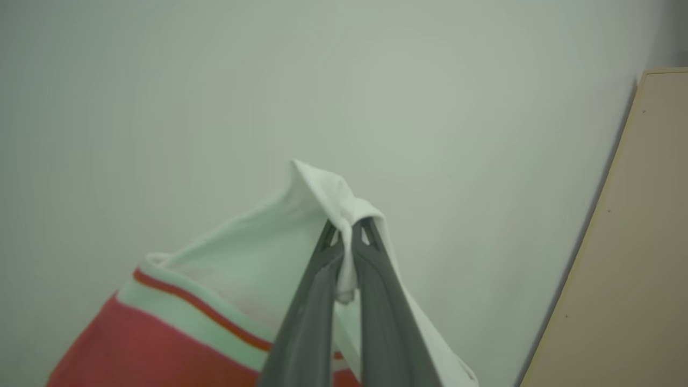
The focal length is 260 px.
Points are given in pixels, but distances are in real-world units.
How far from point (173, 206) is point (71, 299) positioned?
163mm

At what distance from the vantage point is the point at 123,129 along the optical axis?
12.81 inches

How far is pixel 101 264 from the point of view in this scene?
31.3 cm

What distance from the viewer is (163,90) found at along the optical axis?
0.339m

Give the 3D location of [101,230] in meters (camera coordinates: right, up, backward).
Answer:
(-0.301, -0.031, -0.309)

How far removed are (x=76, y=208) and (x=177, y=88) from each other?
19.7 cm

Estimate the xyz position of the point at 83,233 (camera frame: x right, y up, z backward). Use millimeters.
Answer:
(-318, -34, -301)

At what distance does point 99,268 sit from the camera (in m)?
0.312

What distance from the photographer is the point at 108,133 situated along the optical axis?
0.321m

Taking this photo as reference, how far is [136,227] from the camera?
0.329 m

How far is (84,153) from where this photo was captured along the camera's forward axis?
0.315 metres

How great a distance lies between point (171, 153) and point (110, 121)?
83 mm

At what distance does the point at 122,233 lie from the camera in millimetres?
321

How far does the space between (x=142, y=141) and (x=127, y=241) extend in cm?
13.1
